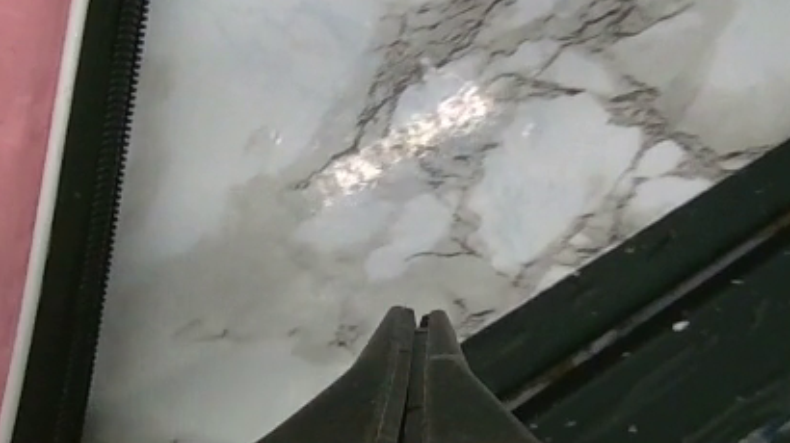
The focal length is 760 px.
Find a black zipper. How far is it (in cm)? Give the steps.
Position in the image: (49, 422)
Edges: (73, 99), (132, 110)
Span in pixels = sqrt((132 - 73)^2 + (110 - 99)^2) = 60 px
Actual span: about 1.3 cm
Depth = focal length * actual span / span in pixels = 760 * 1.3 / 60 = 16.5 cm
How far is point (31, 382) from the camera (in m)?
0.16
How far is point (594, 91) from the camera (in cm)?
21.3
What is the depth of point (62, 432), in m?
0.17
